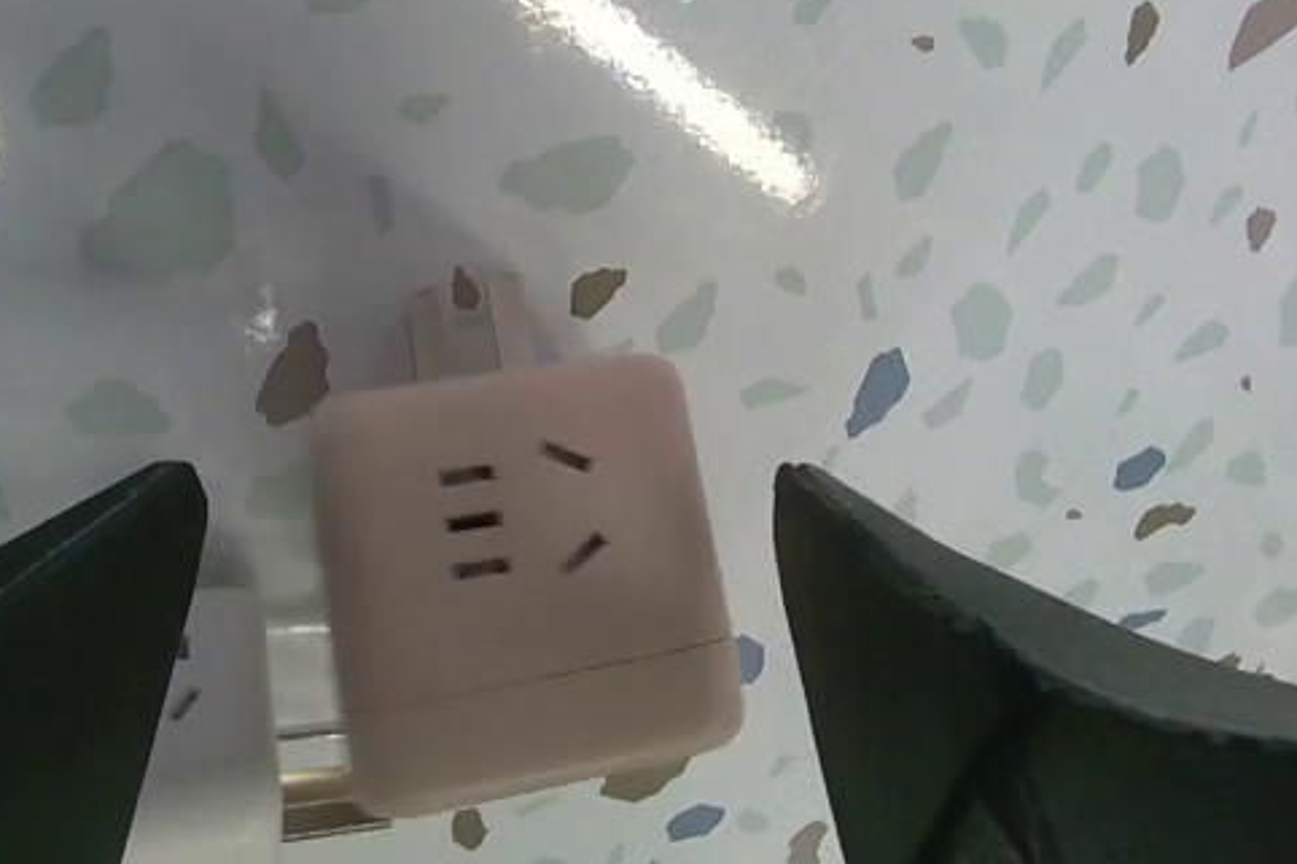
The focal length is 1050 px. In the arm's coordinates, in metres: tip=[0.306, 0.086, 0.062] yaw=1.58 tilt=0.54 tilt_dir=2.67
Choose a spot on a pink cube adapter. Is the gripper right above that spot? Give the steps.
Pink cube adapter: at (526, 574)
Going straight down, the gripper lands at: (484, 486)
Error right in the image ≈ 0.003 m
Error up in the image ≈ -0.007 m
Image right, in the arm's axes = (cos(yaw), sin(yaw)) = (cos(1.58), sin(1.58)) = (-0.009, 1.000)
Image up, in the arm's axes = (-sin(yaw), cos(yaw)) = (-1.000, -0.009)
Move = error right · image right + error up · image up = 0.003 · (-0.009, 1.000) + (-0.007) · (-1.000, -0.009) = (0.007, 0.003) m
Target = tip + move = (0.306, 0.086) + (0.007, 0.003) = (0.313, 0.089) m
Distance to move = √(0.007² + 0.003²) = 0.008 m
Lined up (within 0.02 m)? 0.008 < 0.02, so yes
